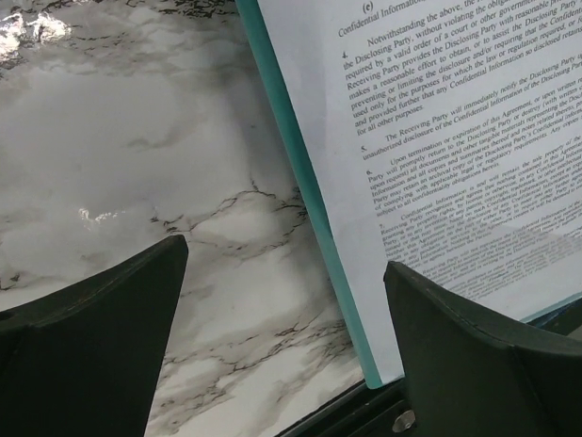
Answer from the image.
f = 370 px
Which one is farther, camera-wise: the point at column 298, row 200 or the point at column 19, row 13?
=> the point at column 298, row 200
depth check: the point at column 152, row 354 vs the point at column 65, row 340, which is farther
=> the point at column 152, row 354
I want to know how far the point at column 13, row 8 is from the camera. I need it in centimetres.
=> 13.2 centimeters
